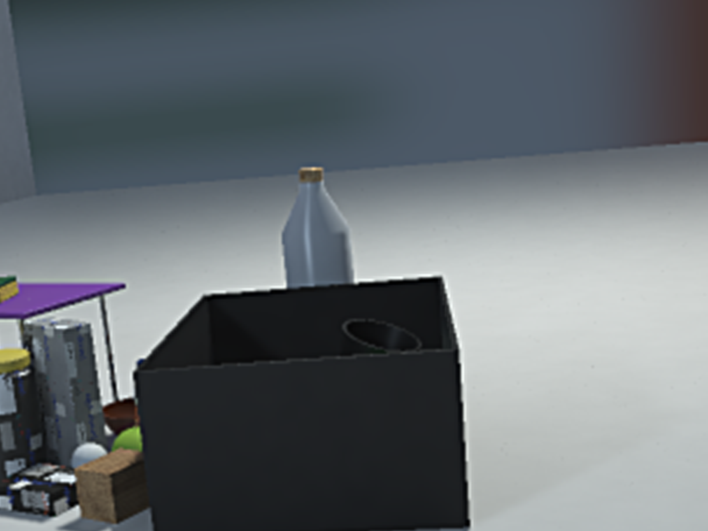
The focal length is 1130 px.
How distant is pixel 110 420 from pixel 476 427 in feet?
1.461

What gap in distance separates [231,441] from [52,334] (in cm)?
33.4

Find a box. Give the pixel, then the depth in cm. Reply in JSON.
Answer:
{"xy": [66, 385], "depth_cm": 126.0}

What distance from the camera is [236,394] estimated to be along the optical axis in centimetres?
102.8

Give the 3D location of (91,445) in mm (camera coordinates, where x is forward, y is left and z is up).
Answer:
(1245, 296, -203)

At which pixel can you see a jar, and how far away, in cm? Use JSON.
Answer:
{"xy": [3, 413], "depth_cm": 123.0}

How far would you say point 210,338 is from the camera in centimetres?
141.8

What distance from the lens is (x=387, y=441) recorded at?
1.030 metres

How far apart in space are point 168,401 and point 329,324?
0.415 m

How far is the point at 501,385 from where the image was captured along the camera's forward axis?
59.94 inches

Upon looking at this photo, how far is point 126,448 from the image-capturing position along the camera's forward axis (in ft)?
3.954

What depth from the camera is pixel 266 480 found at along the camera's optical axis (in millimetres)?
1040

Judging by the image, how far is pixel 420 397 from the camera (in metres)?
1.022

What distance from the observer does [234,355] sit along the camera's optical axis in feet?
4.687

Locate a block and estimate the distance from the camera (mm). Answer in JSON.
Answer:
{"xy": [112, 487], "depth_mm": 1106}

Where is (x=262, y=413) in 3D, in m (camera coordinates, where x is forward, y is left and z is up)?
(1.030, 0.085, -0.136)
